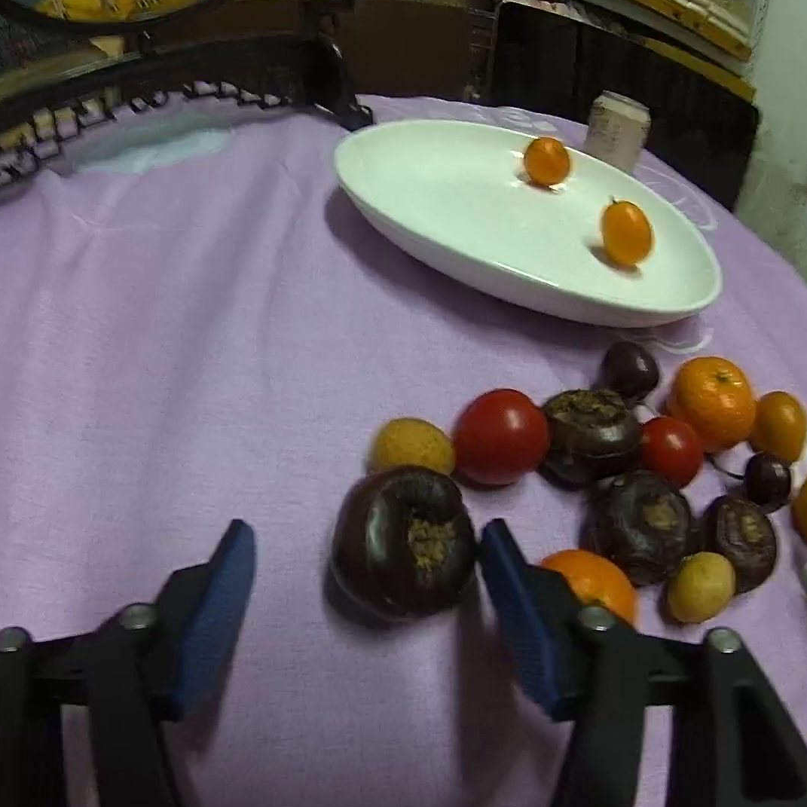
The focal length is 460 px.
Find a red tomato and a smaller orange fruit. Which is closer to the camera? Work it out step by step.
Red tomato: pixel (501, 435), depth ≈ 13.7 cm
Smaller orange fruit: pixel (597, 581), depth ≈ 10.4 cm
Depths: 10.4 < 13.7
Closer to the camera: smaller orange fruit
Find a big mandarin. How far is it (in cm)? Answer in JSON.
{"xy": [710, 397], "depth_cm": 15.5}
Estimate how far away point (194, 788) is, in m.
0.08
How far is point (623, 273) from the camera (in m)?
0.25
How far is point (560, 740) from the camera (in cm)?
9.8
